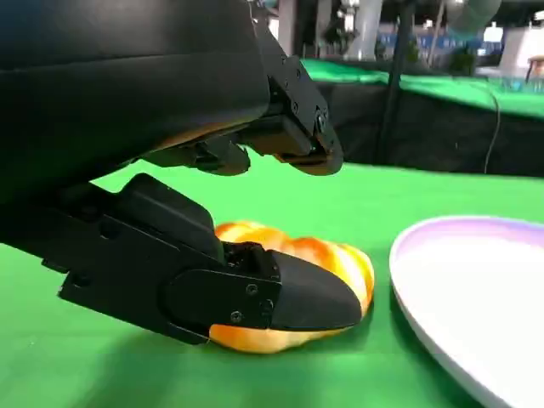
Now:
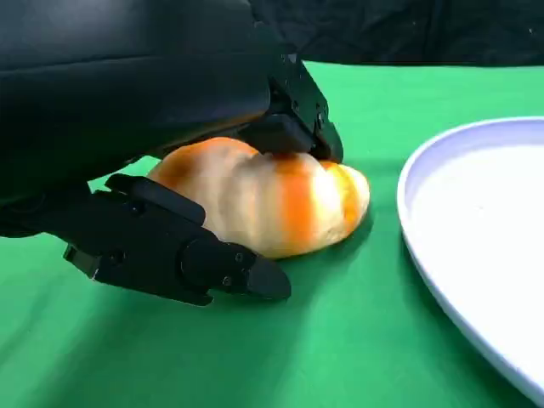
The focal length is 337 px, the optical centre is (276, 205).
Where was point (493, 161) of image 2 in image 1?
[452, 248]
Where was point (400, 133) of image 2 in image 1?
[375, 222]
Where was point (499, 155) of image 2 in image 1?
[456, 244]
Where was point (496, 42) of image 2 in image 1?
[431, 151]
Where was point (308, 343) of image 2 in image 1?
[335, 394]
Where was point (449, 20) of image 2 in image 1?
[394, 131]
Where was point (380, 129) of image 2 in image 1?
[357, 217]
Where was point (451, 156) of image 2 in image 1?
[423, 243]
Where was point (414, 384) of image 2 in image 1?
out of view
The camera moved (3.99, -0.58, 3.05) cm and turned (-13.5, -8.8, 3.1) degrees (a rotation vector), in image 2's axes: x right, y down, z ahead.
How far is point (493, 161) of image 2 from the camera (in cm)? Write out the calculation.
Match in image 1: (452, 248)
Lens distortion: small
With the camera's turn undone = (452, 248) rotated by (13.5, 8.8, -3.1) degrees = (525, 156)
Parallax in x = 525 - 493 = 32 px
Pixels from centre = 525 - 276 = 249 px
Depth = (focal length × move right - pixels from centre × move ahead) / parallax = (337 × 3.99 - 249 × 3.05) / 32 = (1344.63 - 759.45) / 32 = 585.18 / 32 = 18.3 cm
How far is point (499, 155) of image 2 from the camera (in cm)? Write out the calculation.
Match in image 1: (456, 244)
Lens distortion: small
With the camera's turn undone = (456, 244) rotated by (13.5, 8.8, -3.1) degrees = (530, 152)
Parallax in x = 530 - 499 = 31 px
Pixels from centre = 530 - 276 = 254 px
Depth = (focal length × move right - pixels from centre × move ahead) / parallax = (337 × 3.99 - 254 × 3.05) / 31 = (1344.63 - 774.7) / 31 = 569.93 / 31 = 18.4 cm
